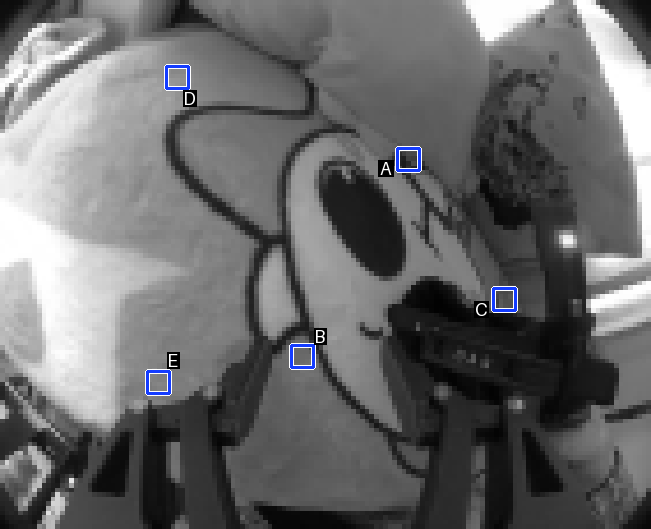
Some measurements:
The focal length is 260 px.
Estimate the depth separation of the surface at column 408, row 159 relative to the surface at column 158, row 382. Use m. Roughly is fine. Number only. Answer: 0.19
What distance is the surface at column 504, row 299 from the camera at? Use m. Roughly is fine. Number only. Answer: 0.40
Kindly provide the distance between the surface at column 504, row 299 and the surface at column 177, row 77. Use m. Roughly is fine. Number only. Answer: 0.57
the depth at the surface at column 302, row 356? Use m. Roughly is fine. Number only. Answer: 0.14
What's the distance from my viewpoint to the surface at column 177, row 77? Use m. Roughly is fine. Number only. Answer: 0.13
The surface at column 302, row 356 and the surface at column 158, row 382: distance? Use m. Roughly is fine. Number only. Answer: 0.08
